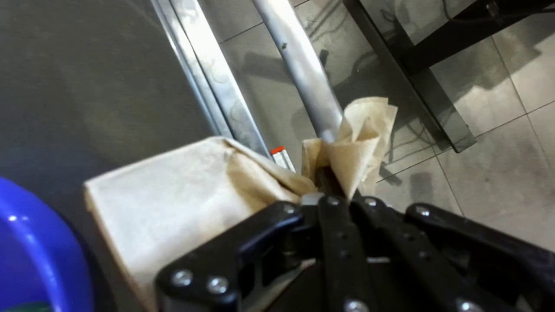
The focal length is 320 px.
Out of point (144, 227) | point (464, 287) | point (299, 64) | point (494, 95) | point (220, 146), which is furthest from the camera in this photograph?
point (494, 95)

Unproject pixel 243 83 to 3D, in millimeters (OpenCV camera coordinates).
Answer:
(-111, -235, 1021)

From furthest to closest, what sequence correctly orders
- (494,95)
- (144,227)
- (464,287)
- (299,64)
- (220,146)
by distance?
(494,95)
(299,64)
(220,146)
(144,227)
(464,287)

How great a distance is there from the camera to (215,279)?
86 mm

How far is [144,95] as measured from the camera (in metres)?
0.147

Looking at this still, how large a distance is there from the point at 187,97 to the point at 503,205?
1.175m

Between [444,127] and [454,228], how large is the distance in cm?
93.3

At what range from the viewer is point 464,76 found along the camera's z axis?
100.1cm

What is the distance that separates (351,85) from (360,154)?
3.040 feet

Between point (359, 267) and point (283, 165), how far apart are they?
0.387ft

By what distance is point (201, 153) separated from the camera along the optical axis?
0.462 feet

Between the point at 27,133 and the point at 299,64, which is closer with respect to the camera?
the point at 27,133

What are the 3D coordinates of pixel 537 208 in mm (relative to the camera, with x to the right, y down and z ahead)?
(829, 168, 1019)

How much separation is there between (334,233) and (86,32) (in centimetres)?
14.2

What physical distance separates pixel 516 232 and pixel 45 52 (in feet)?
4.177

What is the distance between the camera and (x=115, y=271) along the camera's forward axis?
150mm

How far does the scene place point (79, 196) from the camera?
14.9 cm

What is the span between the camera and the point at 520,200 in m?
1.019

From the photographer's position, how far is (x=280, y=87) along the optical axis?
101.8 cm

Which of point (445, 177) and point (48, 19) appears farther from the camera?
point (445, 177)

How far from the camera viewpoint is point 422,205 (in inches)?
4.82

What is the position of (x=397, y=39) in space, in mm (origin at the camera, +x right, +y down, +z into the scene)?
(348, -341, 925)
